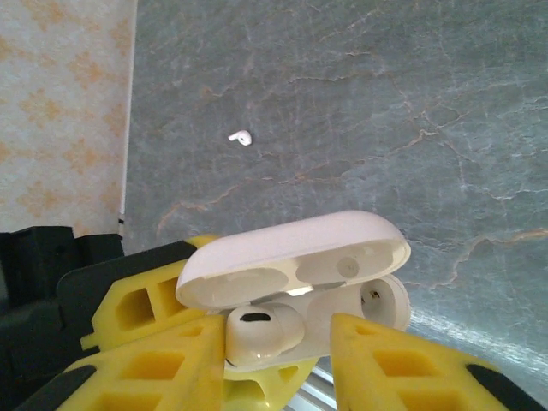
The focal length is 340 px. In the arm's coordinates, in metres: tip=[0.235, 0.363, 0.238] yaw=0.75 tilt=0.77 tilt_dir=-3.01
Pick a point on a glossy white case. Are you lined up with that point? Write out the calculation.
Glossy white case: at (291, 252)
Where the gripper would land if it went straight down: (278, 328)
Error right in the picture ~ 0.011 m
Error up in the picture ~ 0.024 m
Picture right, in the arm's axes = (cos(yaw), sin(yaw)) = (cos(0.75), sin(0.75)) = (0.732, 0.682)
Picture up, in the arm's axes = (-sin(yaw), cos(yaw)) = (-0.682, 0.732)
Move = error right * picture right + error up * picture up = 0.011 * (0.732, 0.682) + 0.024 * (-0.682, 0.732) = (-0.008, 0.025) m
Target = tip + move = (0.235, 0.363) + (-0.008, 0.025) = (0.227, 0.388) m
Length of the move = sqrt((-0.008)**2 + 0.025**2) = 0.026 m
Lined up (within 0.02 m)? 0.026 >= 0.02, so no
